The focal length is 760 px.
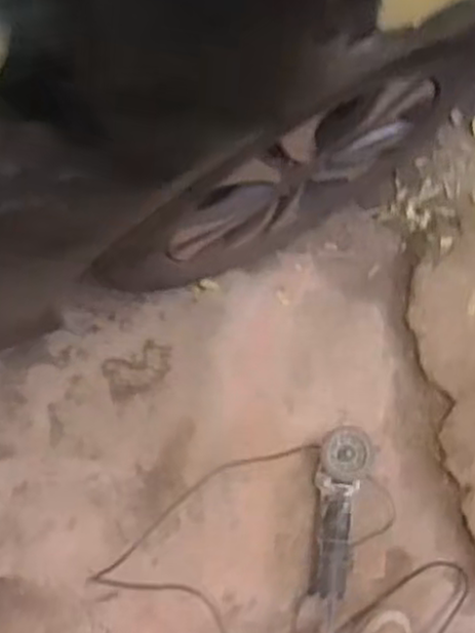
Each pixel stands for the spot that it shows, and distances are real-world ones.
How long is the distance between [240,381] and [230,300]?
0.153 metres

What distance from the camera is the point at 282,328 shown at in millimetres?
1420

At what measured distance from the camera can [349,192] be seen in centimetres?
148.0

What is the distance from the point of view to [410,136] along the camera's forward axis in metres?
1.249

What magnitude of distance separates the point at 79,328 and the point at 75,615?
0.496 meters

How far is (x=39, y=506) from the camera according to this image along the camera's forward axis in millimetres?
1311

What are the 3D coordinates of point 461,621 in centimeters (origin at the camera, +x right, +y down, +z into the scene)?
(41.3, 56.3, 135.5)

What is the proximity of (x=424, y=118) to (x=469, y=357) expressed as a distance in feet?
1.542

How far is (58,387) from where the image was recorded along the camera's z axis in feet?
4.424

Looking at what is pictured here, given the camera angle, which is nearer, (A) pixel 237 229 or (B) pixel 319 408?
(A) pixel 237 229

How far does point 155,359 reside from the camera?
1.370 m

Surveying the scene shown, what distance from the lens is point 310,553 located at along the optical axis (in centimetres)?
134.3

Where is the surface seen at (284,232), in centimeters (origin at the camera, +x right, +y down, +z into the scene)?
(8.9, -15.5, 143.9)

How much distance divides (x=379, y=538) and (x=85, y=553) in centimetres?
51.9

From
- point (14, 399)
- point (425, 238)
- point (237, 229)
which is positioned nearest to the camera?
point (237, 229)

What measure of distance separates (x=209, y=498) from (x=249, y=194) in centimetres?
56.2

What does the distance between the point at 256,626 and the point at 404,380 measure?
20.72 inches

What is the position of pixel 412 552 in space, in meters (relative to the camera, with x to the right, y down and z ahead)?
(0.328, 0.441, 1.384)

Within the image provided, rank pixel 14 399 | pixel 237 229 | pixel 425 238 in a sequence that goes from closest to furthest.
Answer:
pixel 237 229, pixel 14 399, pixel 425 238

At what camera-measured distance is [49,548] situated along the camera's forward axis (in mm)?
1300

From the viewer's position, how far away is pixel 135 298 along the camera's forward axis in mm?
1401

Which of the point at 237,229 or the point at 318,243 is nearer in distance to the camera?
the point at 237,229

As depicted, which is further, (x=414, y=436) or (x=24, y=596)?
(x=414, y=436)
